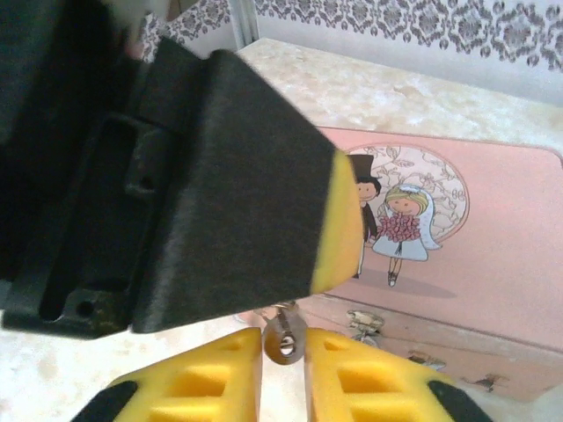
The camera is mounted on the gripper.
Along the optical axis, point 537,98 is offset behind point 217,225 by 0.396 m.
Along the optical axis, the key at 283,338 is offset behind point 188,390 by 0.024 m.
Along the optical axis, point 460,375 is offset behind point 213,277 by 0.168 m.
Of point 443,170 and point 190,255, the one sitting further away is point 443,170.
A string stretched from point 190,255 to point 188,390 would measure 0.030 m.
